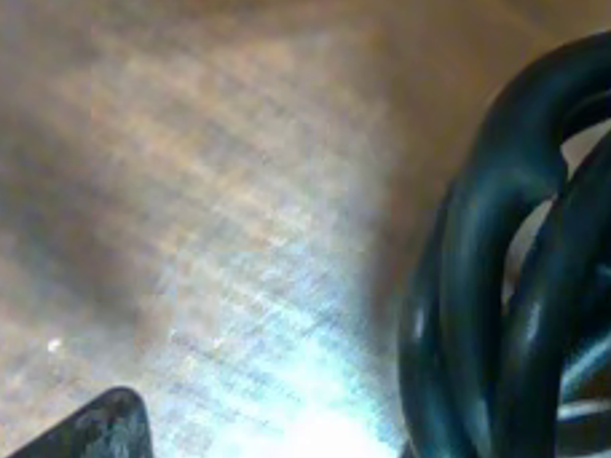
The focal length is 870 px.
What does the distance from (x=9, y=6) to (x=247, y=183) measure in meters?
0.03

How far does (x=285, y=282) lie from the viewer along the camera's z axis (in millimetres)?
112

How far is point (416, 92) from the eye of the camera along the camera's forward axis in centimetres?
10.2

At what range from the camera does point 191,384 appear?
11.8cm

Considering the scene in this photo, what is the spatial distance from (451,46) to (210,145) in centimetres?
3.1

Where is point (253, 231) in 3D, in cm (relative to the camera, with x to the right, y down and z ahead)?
(-0.6, 0.0, 10.9)

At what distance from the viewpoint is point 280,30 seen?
0.10 metres

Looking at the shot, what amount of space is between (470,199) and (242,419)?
0.05m

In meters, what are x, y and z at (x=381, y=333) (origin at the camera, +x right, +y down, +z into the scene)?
(0.010, 0.013, 0.116)

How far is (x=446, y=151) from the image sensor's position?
0.343 feet

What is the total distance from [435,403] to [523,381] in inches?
0.54

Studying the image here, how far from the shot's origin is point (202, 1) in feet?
0.32

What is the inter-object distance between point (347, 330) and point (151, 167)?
1.28 inches

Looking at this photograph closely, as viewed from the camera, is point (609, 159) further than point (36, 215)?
No

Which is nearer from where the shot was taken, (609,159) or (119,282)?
(609,159)

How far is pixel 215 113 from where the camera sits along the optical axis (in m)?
0.10

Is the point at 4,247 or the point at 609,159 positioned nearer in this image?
the point at 609,159

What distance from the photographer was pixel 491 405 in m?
0.09

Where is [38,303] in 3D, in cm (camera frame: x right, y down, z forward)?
(-3.2, 0.9, 11.3)

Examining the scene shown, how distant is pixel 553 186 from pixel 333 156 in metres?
0.03

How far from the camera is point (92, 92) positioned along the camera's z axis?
102 millimetres
